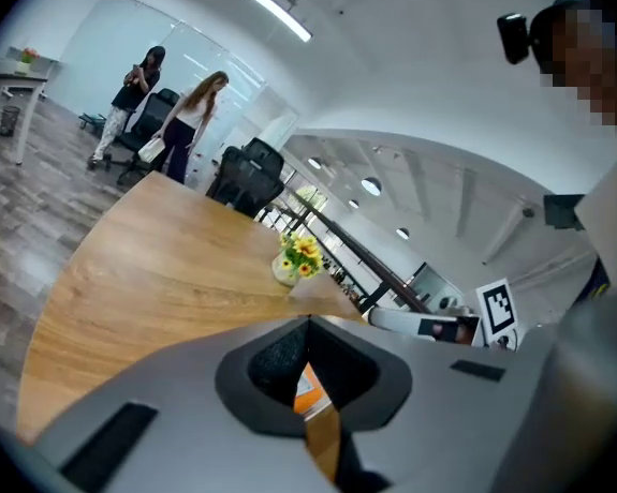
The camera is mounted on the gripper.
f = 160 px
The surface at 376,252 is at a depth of 6.09 metres.
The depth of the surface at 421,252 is 5.19 metres.
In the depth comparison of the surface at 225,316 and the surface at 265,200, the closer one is the surface at 225,316.
